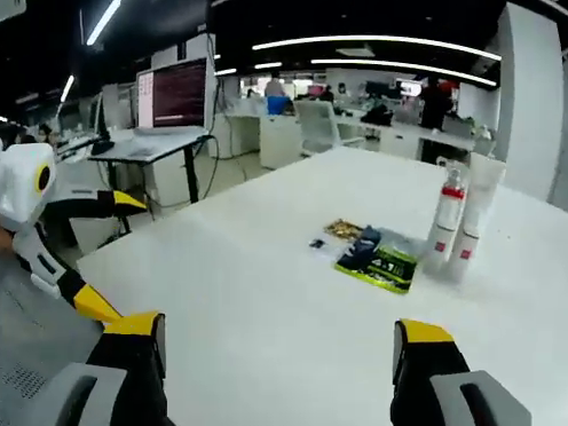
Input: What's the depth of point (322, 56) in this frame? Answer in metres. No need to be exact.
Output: That's 4.82 metres.
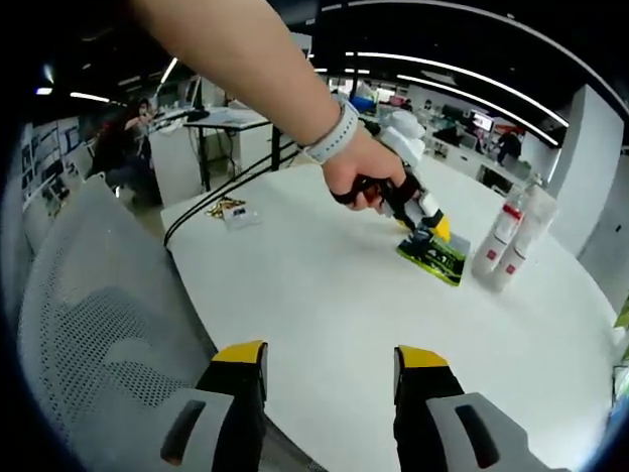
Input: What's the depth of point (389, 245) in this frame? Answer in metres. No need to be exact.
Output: That's 0.33 metres.
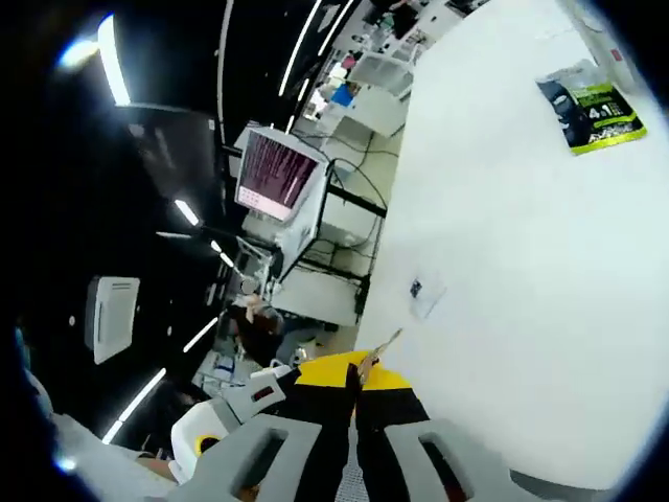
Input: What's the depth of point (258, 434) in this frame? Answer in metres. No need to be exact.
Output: That's 0.04 metres.
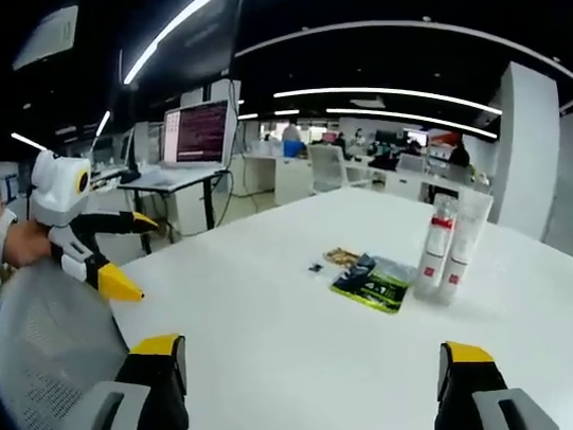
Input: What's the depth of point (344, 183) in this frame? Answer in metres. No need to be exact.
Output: That's 1.96 metres.
